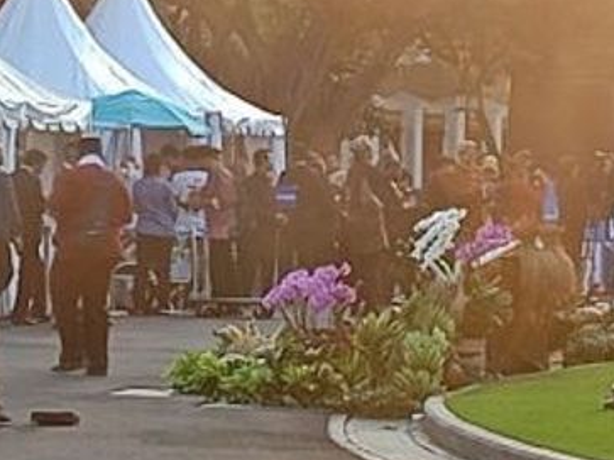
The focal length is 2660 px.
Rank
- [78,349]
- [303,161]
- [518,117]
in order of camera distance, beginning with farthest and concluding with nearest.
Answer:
[518,117] → [303,161] → [78,349]

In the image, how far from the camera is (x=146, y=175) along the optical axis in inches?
1113

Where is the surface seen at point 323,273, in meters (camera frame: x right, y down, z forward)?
(0.11, 0.30, 18.47)

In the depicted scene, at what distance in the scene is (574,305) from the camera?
2099 centimetres

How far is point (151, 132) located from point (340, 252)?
24.7 feet

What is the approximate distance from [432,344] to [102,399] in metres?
2.24

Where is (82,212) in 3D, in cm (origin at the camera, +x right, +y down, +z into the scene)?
(-166, -13, 1960)

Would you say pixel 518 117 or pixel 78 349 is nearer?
pixel 78 349

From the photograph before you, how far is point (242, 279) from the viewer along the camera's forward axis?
29.9 metres

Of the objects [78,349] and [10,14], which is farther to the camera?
[10,14]

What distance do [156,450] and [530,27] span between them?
33.6 metres

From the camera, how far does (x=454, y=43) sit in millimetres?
52636

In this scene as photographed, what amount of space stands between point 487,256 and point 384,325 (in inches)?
68.8

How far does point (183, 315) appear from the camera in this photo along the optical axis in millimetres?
28504

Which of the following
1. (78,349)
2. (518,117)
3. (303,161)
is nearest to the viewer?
(78,349)

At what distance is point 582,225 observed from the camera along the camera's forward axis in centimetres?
3157

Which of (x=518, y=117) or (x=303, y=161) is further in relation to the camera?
(x=518, y=117)

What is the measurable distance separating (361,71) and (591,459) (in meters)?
35.2

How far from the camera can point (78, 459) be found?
14192 mm

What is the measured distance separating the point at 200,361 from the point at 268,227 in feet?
36.2

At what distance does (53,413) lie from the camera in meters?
16.2

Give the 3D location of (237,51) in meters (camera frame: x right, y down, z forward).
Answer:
(-1.25, -3.24, 48.25)

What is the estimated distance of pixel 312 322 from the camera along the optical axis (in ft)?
60.0
